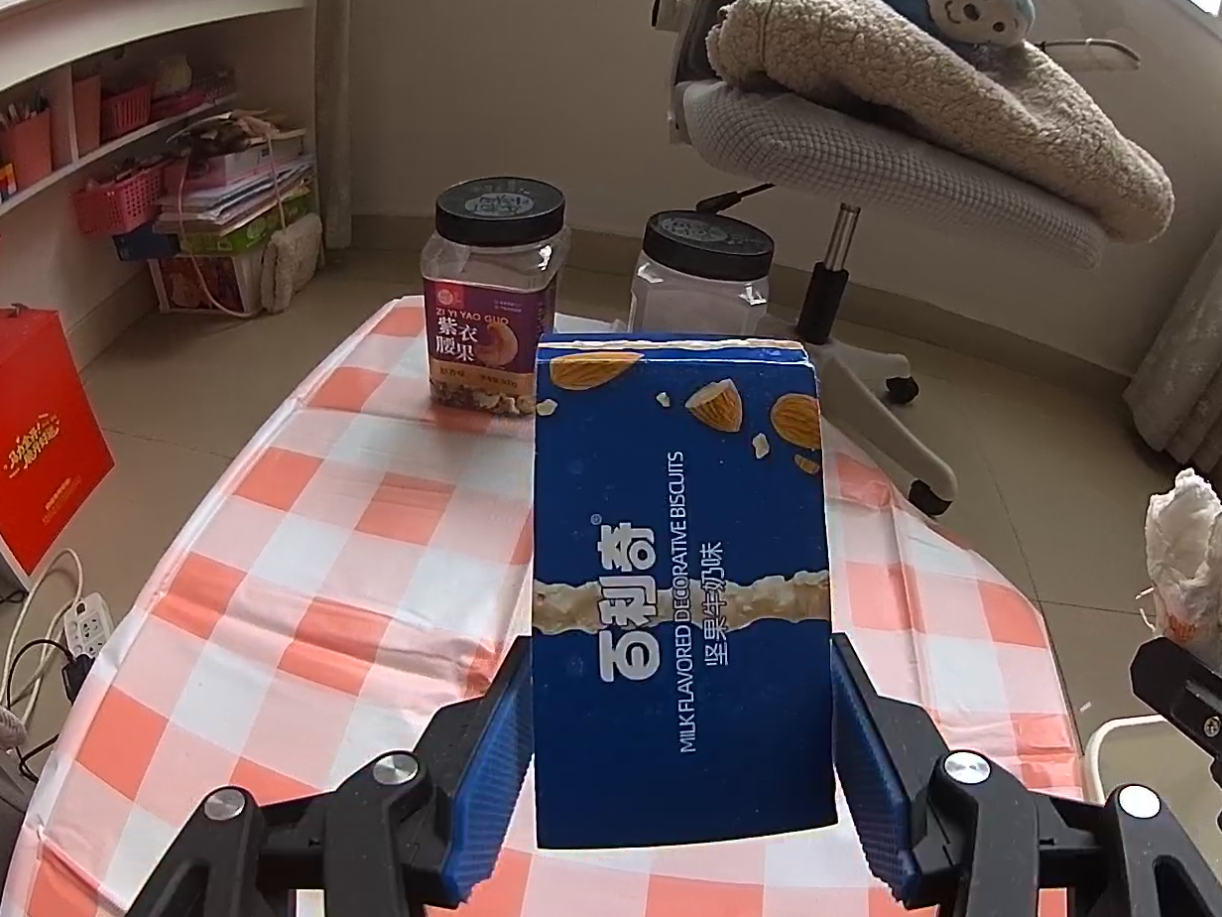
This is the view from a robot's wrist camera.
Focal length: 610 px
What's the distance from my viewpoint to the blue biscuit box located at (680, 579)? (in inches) Approx. 4.2 inches
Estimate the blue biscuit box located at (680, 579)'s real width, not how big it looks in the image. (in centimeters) Approx. 5.3 centimeters
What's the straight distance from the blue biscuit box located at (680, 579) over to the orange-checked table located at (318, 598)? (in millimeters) Approx. 311 millimeters
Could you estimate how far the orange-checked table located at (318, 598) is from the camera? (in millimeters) Approx. 321 millimeters
